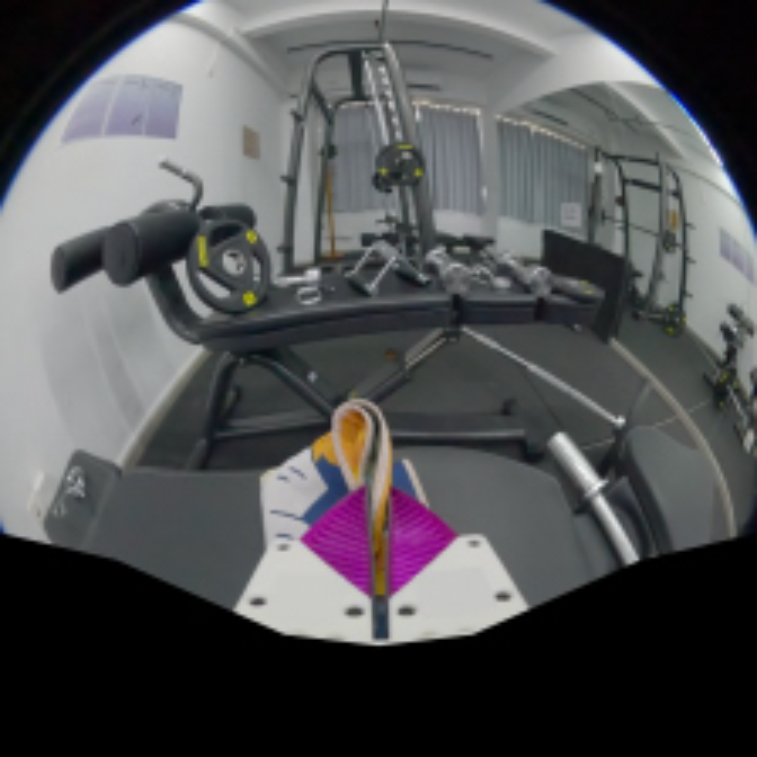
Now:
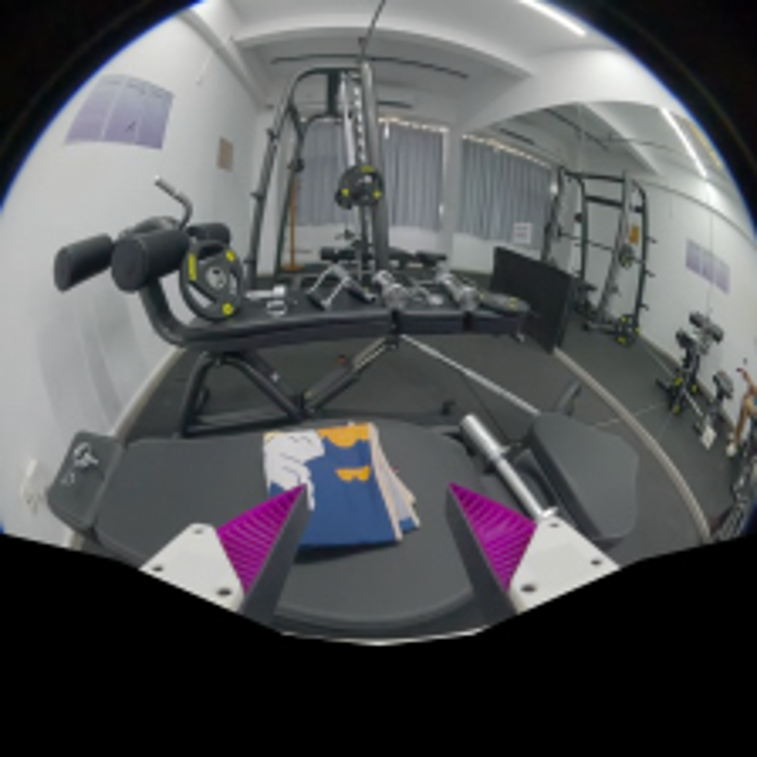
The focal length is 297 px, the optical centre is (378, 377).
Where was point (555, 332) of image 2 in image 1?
[613, 322]
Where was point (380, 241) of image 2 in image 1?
[424, 223]
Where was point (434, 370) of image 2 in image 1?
[490, 362]
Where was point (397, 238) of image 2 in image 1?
[440, 221]
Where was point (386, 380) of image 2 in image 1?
[439, 374]
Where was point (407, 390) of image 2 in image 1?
[462, 386]
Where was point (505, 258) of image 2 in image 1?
[554, 242]
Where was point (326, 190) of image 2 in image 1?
[362, 176]
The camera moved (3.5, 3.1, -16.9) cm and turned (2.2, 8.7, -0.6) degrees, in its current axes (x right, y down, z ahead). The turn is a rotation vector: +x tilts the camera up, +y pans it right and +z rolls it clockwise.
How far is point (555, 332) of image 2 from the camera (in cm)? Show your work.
In image 1: (613, 322)
Lens distortion: too large to triangulate
Depth by eye ≈ 213.7 cm
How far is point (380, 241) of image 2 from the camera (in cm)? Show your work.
In image 1: (424, 223)
Lens distortion: too large to triangulate
Depth by eye ≈ 208.2 cm
